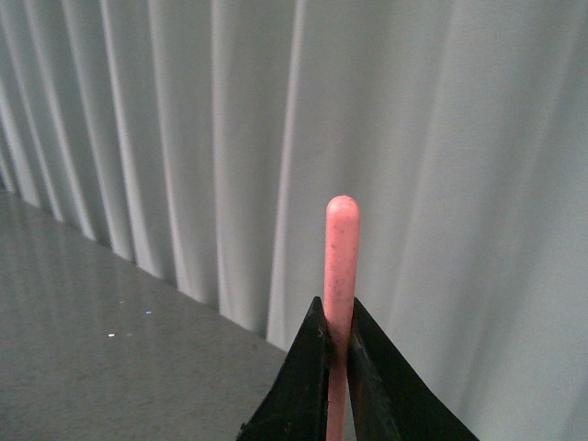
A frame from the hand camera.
[INFO] point-to-point distance the chopstick at x=340, y=249–the point at x=260, y=247: 53 cm.
[INFO] depth order the chopstick at x=340, y=249 vs the point at x=247, y=81 - farther: The point at x=247, y=81.
[INFO] measured distance the point at x=175, y=168 to the point at x=278, y=33: 30 cm.
[INFO] the point at x=3, y=125 depth value: 106 cm.
[INFO] lens-to-point at x=32, y=420 distance: 50 cm.
[INFO] camera depth of the point at x=175, y=168: 64 cm.
[INFO] proximity winner the point at x=260, y=247 vs the point at x=278, y=33: The point at x=278, y=33.
[INFO] range to the point at x=167, y=32: 54 cm.
